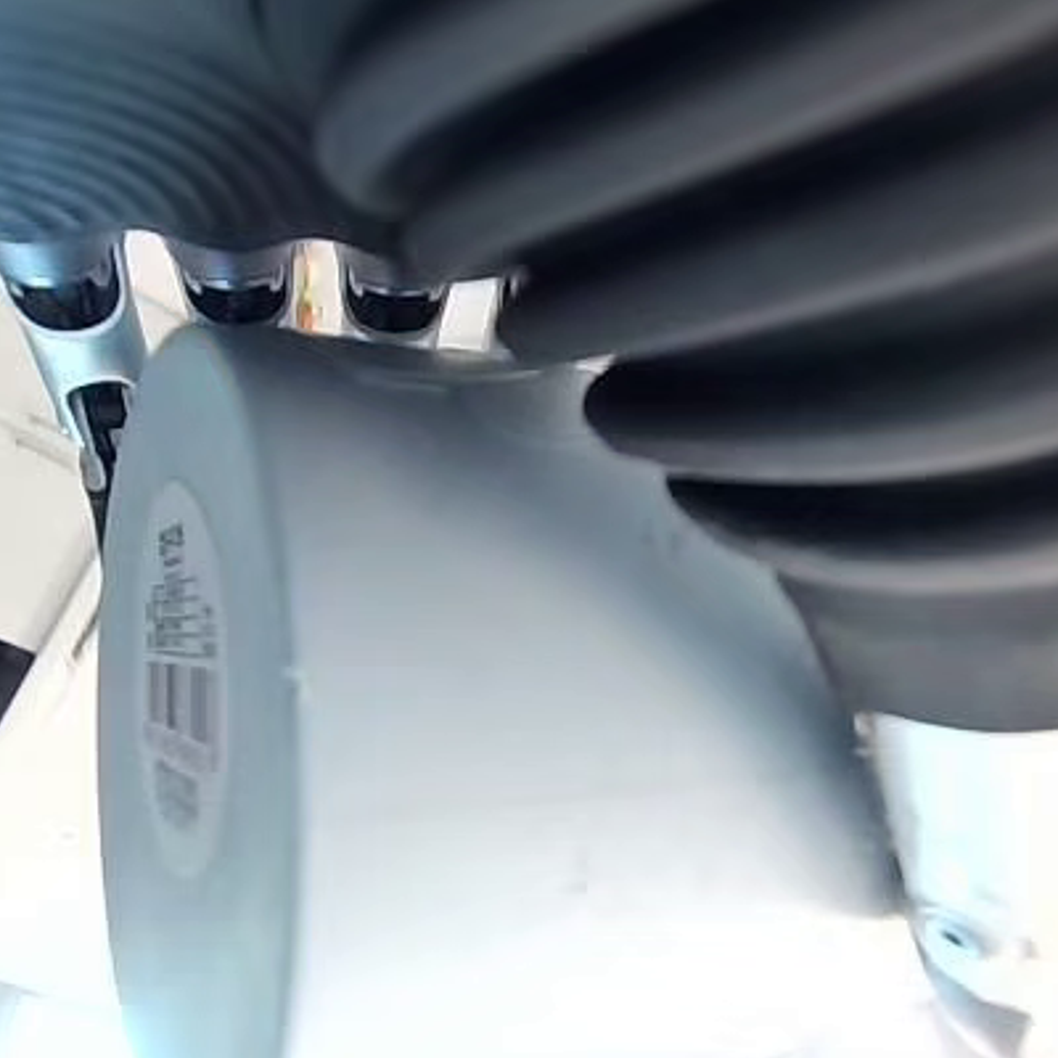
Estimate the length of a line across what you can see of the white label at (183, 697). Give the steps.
True span ≈ 4.2 cm
Edge pixels: (183, 488), (183, 876)
Span in pixels = 876 - 488 = 388 px
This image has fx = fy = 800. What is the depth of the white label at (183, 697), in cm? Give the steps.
Depth = focal length * true span / span in pixels = 800 * 4.2 / 388 = 8.7 cm
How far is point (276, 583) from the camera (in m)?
0.07
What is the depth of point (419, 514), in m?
0.07
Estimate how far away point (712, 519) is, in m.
0.07
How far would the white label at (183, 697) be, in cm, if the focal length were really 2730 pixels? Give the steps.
Depth = focal length * true span / span in pixels = 2730 * 4.2 / 388 = 29.6 cm
